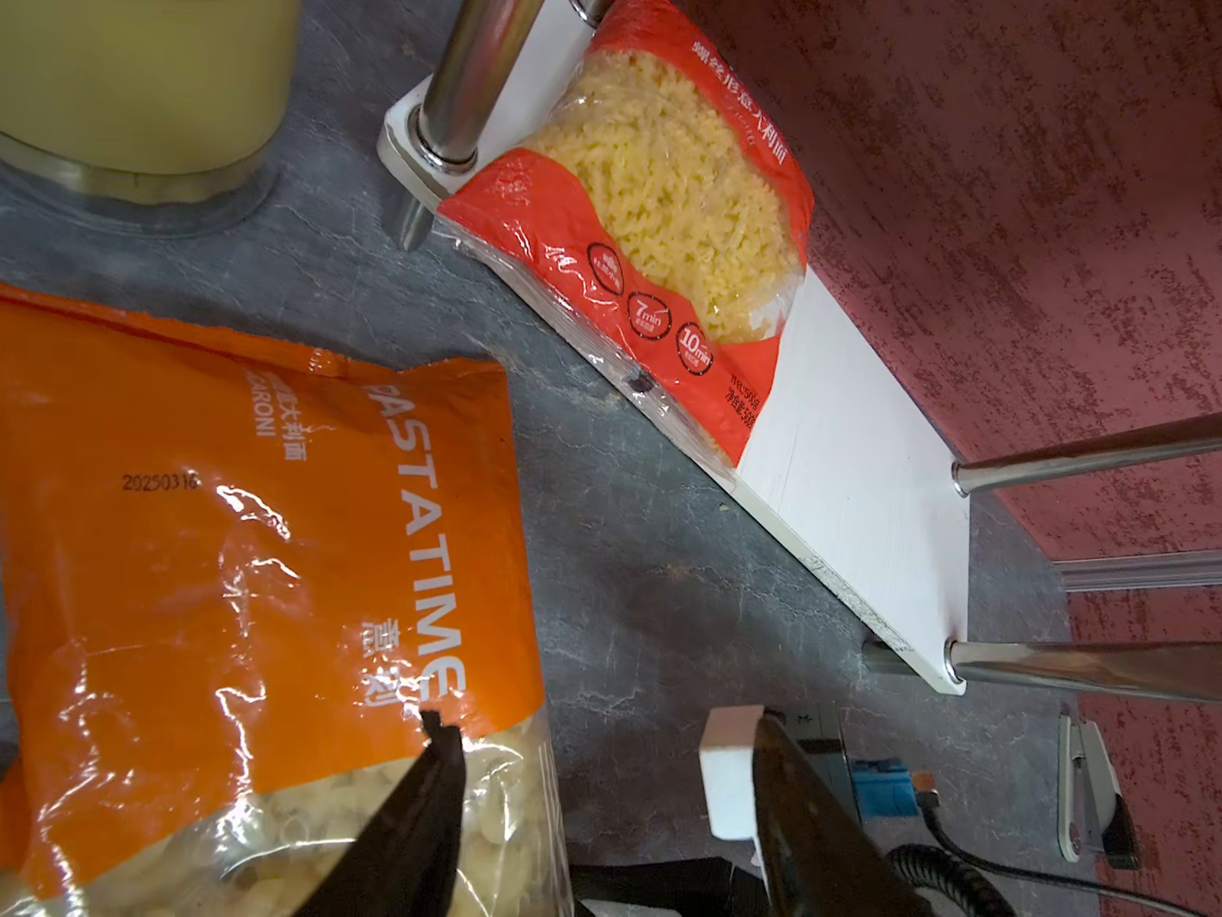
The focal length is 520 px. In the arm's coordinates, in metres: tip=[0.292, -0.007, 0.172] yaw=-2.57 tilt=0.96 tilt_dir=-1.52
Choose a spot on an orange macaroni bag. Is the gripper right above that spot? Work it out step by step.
Orange macaroni bag: at (260, 526)
Where the gripper would land: (421, 703)
Offset right in the image ≈ -0.055 m
Offset up in the image ≈ 0.051 m
Image right, in the arm's axes = (cos(yaw), sin(yaw)) = (cos(-2.57), sin(-2.57)) = (-0.841, -0.541)
Image up, in the arm's axes = (-sin(yaw), cos(yaw)) = (0.541, -0.841)
Move = offset right * image right + offset up * image up = -0.055 * (-0.841, -0.541) + 0.051 * (0.541, -0.841) = (0.074, -0.013) m
Goal = tip + move = (0.292, -0.007) + (0.074, -0.013) = (0.366, -0.020) m
Length of the move = sqrt(0.074^2 + (-0.013)^2) = 0.075 m
Lined up (within 0.02 m)? 0.075 >= 0.02, so no
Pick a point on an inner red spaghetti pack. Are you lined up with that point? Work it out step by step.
Inner red spaghetti pack: at (642, 215)
Where the gripper would land: (421, 703)
Offset right in the image ≈ 0.061 m
Offset up in the image ≈ 0.185 m
Image right, in the arm's axes = (cos(yaw), sin(yaw)) = (cos(-2.57), sin(-2.57)) = (-0.841, -0.541)
Image up, in the arm's axes = (-sin(yaw), cos(yaw)) = (0.541, -0.841)
Move = offset right * image right + offset up * image up = 0.061 * (-0.841, -0.541) + 0.185 * (0.541, -0.841) = (0.049, -0.189) m
Goal = tip + move = (0.292, -0.007) + (0.049, -0.189) = (0.341, -0.196) m
Length of the move = sqrt(0.049^2 + (-0.189)^2) = 0.195 m
Lined up (within 0.02 m)? 0.195 >= 0.02, so no
